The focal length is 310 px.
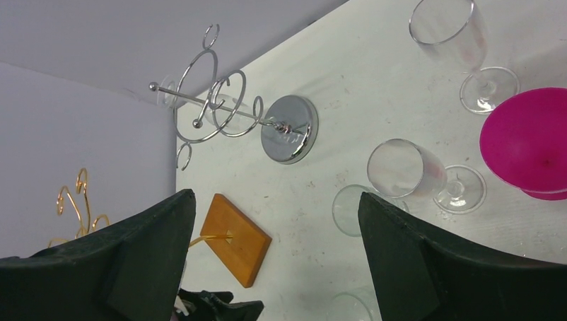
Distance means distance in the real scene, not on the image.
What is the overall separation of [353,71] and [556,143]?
341mm

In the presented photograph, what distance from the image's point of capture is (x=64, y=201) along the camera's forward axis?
2.424ft

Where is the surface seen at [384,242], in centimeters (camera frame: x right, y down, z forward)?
(3.7, 3.0, 11.3)

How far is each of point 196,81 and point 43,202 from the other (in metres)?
0.482

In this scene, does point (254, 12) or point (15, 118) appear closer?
point (254, 12)

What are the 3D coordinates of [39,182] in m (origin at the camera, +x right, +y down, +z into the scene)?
(-0.573, 0.051, 0.711)

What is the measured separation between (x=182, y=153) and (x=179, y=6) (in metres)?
0.471

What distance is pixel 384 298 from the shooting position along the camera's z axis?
0.368 feet

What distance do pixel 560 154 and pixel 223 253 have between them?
0.628 meters

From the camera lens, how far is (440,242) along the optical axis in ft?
0.276

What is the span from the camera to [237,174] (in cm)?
75.6

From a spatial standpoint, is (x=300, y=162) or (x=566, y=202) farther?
(x=300, y=162)

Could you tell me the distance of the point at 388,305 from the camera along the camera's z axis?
10.9 cm

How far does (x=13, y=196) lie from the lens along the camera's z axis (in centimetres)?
67.0

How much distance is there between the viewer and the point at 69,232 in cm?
73.3

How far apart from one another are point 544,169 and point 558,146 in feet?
0.093

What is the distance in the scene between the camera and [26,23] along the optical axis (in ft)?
2.008

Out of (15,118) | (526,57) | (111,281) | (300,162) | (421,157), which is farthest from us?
(15,118)

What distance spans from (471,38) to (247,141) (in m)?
0.549

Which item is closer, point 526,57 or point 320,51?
point 526,57

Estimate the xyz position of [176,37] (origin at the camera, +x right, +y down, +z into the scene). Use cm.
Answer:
(-24.5, -28.2, 69.3)

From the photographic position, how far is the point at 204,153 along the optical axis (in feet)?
2.855

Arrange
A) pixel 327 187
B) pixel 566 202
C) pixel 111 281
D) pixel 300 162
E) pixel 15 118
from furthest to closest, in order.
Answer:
pixel 15 118, pixel 300 162, pixel 327 187, pixel 566 202, pixel 111 281
